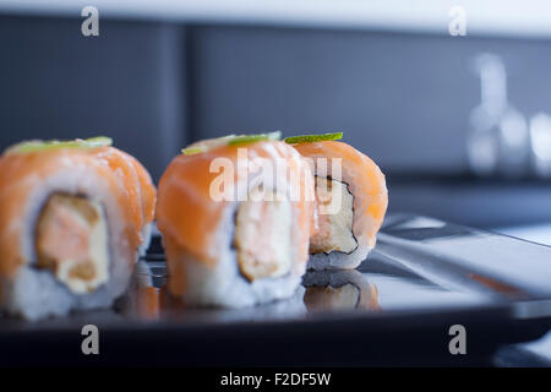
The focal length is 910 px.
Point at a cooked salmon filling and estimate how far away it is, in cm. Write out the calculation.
Pixel: (74, 241)
Opposite edges: (61, 194), (86, 292)
Size in pixels = √((86 − 61)² + (292 − 194)²) = 101 px
Physical size ≈ 2.7 cm
Depth = focal length × physical size ÷ size in pixels = 910 × 2.7 ÷ 101 = 24.3 cm
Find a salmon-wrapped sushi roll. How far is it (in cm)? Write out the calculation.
Pixel: (235, 222)
Opposite edges: (217, 305), (254, 136)
Size in pixels = √((254 − 217)² + (305 − 136)²) = 173 px
Physical size ≈ 4.8 cm
Depth = focal length × physical size ÷ size in pixels = 910 × 4.8 ÷ 173 = 25.2 cm
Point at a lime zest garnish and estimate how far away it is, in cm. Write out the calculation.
Pixel: (59, 145)
Opposite edges: (5, 151), (112, 141)
Size in pixels = √((112 − 5)² + (151 − 141)²) = 107 px
Physical size ≈ 2.9 cm
Depth = focal length × physical size ÷ size in pixels = 910 × 2.9 ÷ 107 = 24.7 cm
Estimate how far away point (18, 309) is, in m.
0.236
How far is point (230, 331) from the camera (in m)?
0.228
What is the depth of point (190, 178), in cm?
25.1
